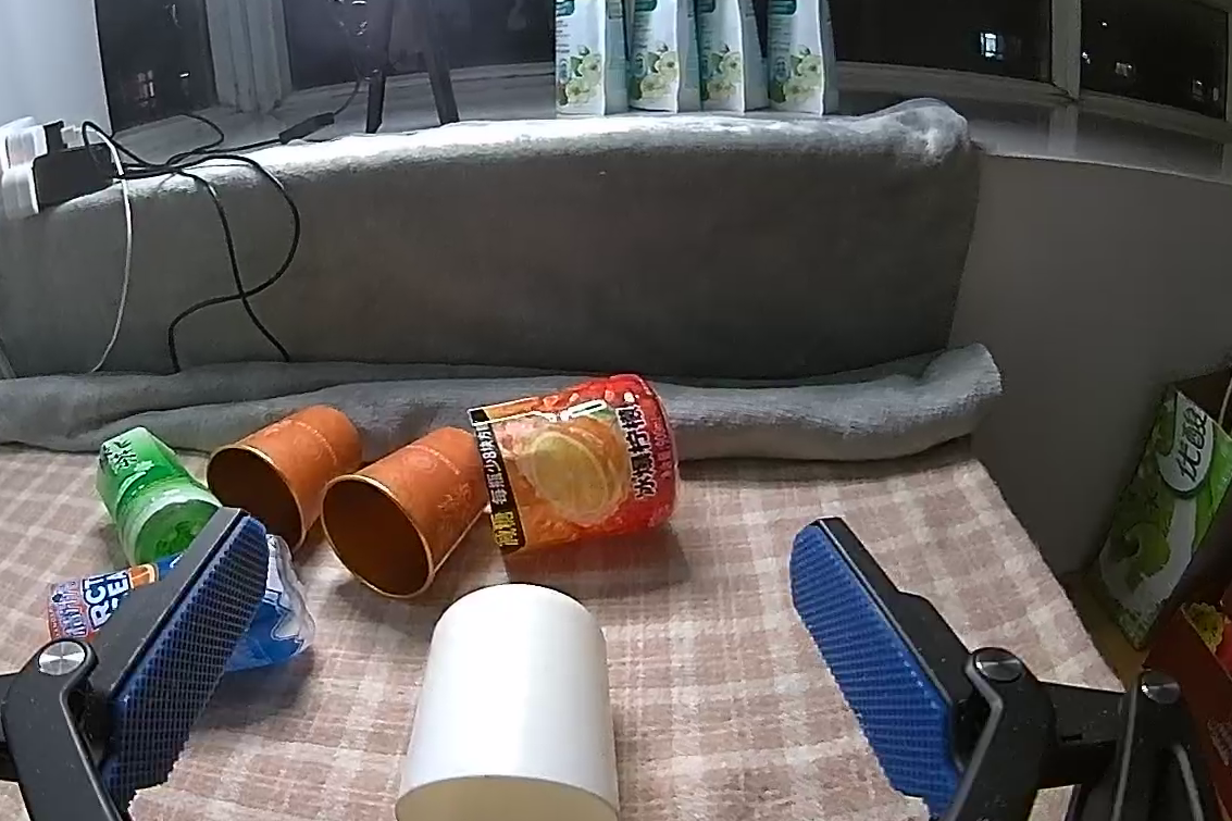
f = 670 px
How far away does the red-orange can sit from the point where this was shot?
315 mm

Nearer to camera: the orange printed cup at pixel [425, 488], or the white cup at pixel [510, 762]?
The white cup

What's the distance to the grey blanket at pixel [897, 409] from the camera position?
365 mm

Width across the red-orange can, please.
91 mm

